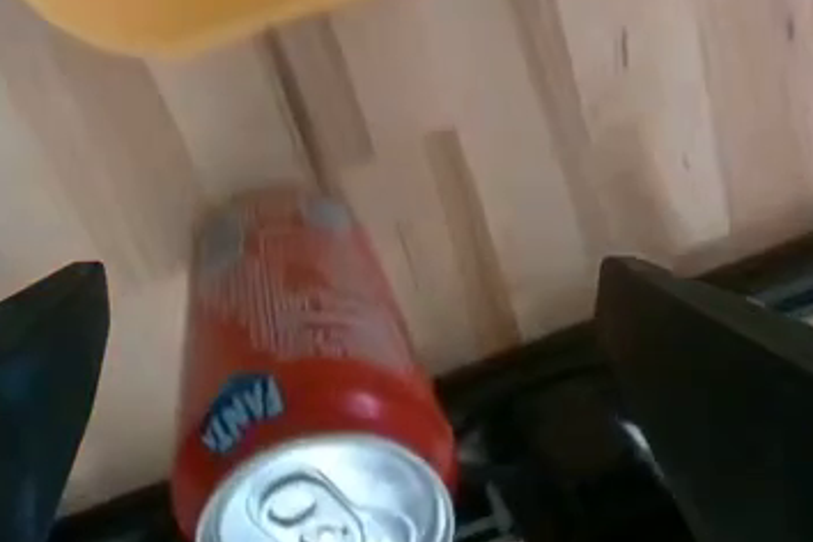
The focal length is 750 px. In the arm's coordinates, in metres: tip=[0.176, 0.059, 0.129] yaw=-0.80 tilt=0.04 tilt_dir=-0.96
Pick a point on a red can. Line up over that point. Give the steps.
Red can: at (318, 462)
Where the gripper would land: (316, 71)
Error right in the picture ≈ -0.005 m
Error up in the picture ≈ -0.054 m
Picture right, in the arm's axes = (cos(yaw), sin(yaw)) = (cos(-0.80), sin(-0.80)) = (0.697, -0.717)
Picture up, in the arm's axes = (-sin(yaw), cos(yaw)) = (0.717, 0.697)
Move = error right × picture right + error up × picture up = -0.005 × (0.697, -0.717) + (-0.054) × (0.717, 0.697) = (-0.042, -0.034) m
Target = tip + move = (0.176, 0.059) + (-0.042, -0.034) = (0.134, 0.025) m
Distance to move = √((-0.042)² + (-0.034)²) = 0.054 m
Lined up already (within 0.02 m)? 0.054 ≥ 0.02, so no
